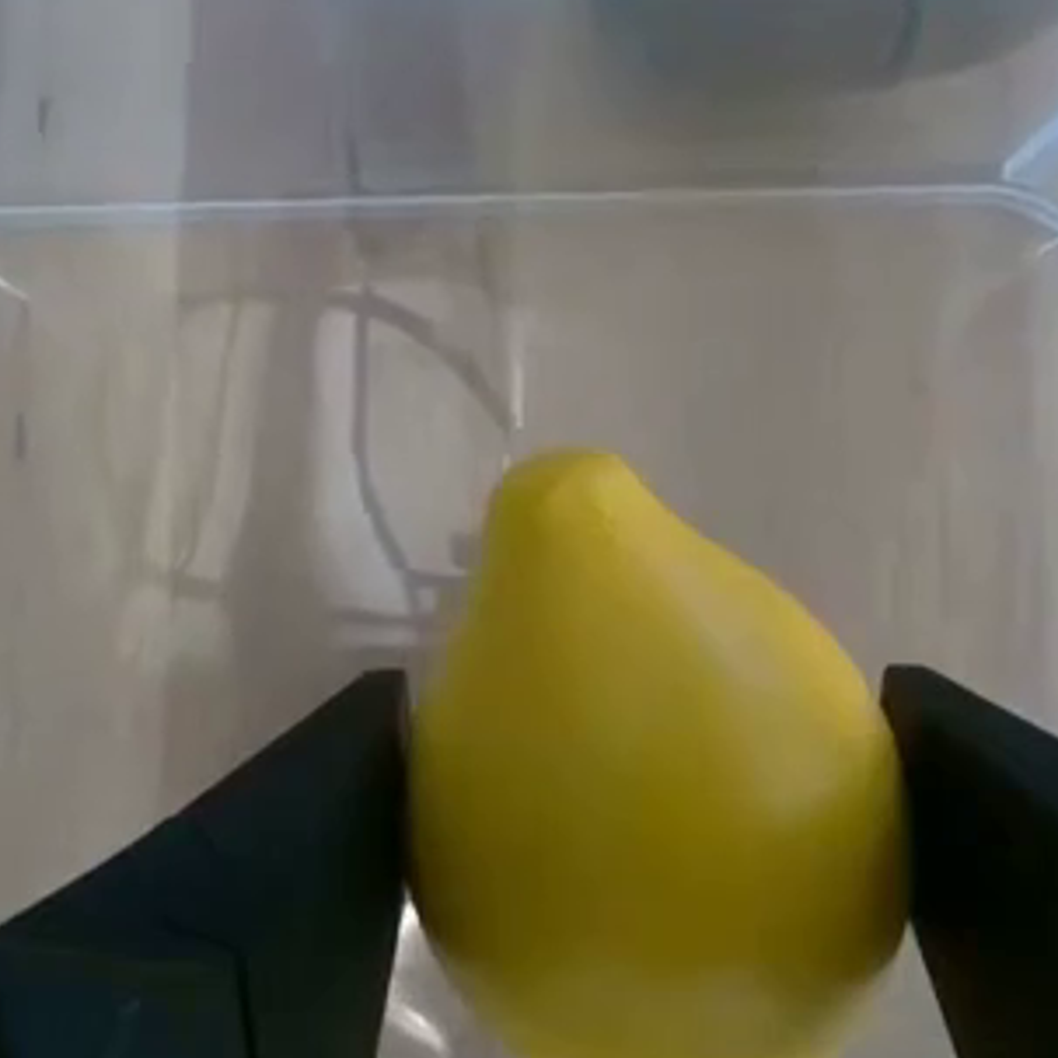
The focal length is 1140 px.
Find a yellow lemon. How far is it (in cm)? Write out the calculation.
Pixel: (651, 752)
Edge pixels: (418, 712), (904, 889)
Span in the image = √((904 − 418)² + (889 − 712)²) = 517 px
True span ≈ 4.1 cm
Distance = focal length × true span / span in the image = 1140 × 4.1 / 517 = 9.0 cm
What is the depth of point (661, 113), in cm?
15.3
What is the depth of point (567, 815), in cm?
8.6
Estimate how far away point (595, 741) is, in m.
0.09
